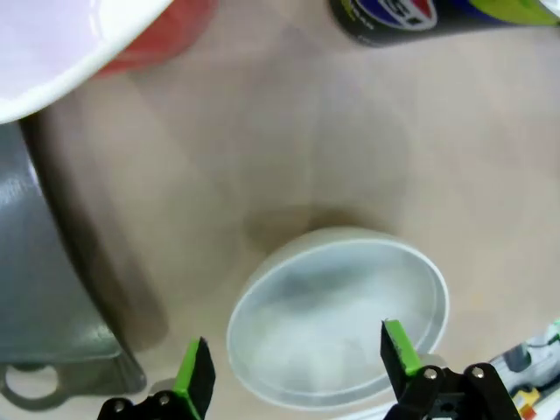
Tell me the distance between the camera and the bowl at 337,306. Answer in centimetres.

Roughly 18.7cm.

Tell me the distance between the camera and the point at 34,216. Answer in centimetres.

Roughly 15.1cm.

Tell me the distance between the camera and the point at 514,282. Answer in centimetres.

Roughly 20.9cm.

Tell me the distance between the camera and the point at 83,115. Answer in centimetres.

Roughly 13.9cm.

